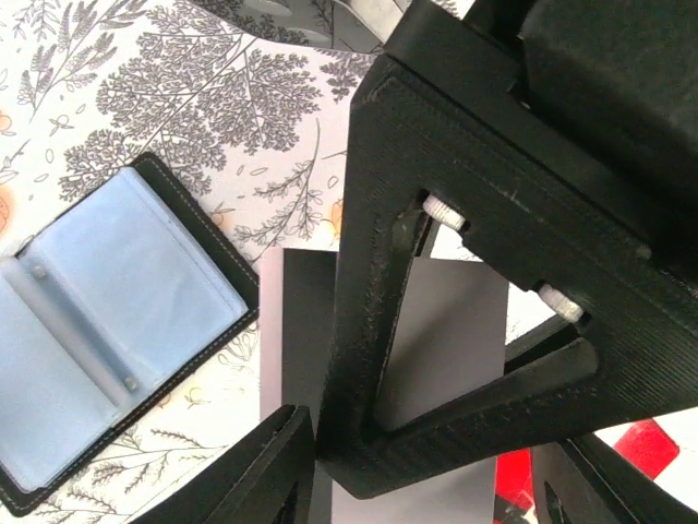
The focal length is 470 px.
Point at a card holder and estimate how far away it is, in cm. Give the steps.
Pixel: (94, 317)
Edge pixels: (16, 255), (148, 408)
Size in pixels = sqrt((148 - 16)^2 + (408 - 255)^2) = 202 px
True size ≈ 10.0 cm
Distance = focal length * true size / size in pixels = 470 * 10.0 / 202 = 23.3 cm
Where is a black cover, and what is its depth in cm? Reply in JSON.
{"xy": [20, 501], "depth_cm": 22.0}
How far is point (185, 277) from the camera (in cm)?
23.0
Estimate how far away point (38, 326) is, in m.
0.222
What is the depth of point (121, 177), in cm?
23.5
